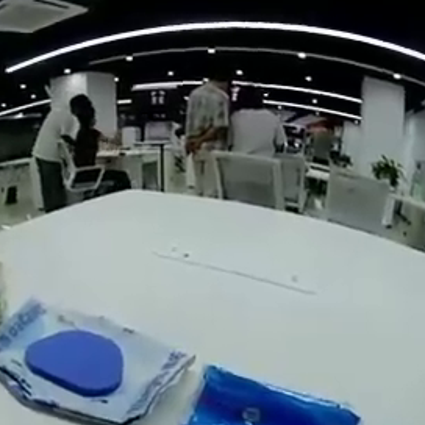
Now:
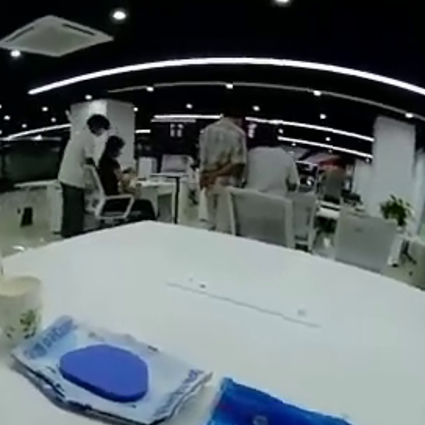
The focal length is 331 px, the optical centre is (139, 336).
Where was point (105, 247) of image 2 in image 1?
[81, 221]
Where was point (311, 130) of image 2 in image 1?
[297, 92]
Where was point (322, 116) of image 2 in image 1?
[308, 78]
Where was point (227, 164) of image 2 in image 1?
[210, 128]
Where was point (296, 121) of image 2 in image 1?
[281, 83]
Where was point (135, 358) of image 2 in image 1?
[108, 343]
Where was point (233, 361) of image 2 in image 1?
[220, 337]
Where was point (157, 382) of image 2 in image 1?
[132, 369]
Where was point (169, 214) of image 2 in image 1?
[155, 182]
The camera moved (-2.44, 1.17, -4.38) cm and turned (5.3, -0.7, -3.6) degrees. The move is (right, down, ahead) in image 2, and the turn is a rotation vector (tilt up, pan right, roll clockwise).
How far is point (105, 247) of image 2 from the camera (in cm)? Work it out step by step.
Match in image 1: (81, 221)
Lens distortion: too large to triangulate
Estimated depth ≈ 90.5 cm
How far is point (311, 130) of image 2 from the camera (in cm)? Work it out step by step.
Match in image 1: (297, 92)
Lens distortion: too large to triangulate
Estimated depth ≈ 455.0 cm
